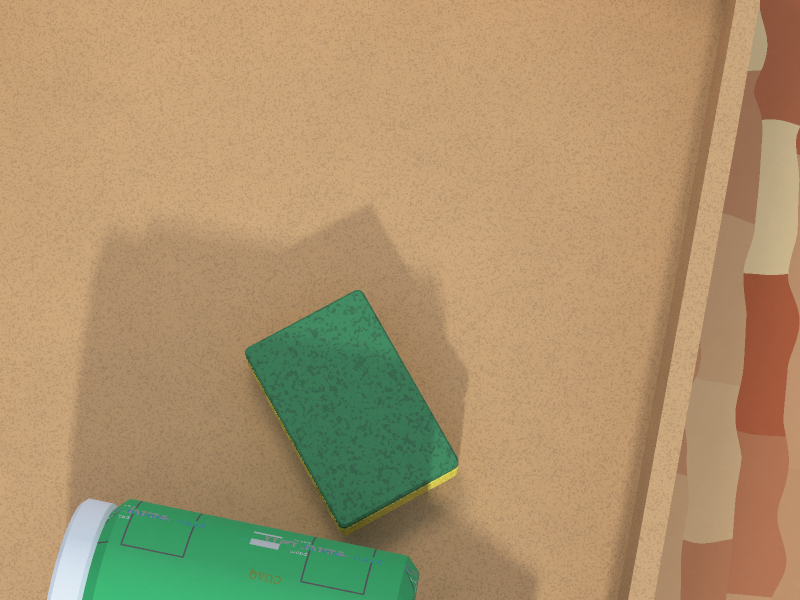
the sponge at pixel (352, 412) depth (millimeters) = 1029
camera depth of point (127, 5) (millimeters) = 1110
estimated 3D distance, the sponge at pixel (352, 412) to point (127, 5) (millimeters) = 241
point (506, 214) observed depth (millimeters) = 1080
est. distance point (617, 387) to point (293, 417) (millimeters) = 155
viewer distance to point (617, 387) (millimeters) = 1057
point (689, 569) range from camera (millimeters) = 1037
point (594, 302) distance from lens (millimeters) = 1068
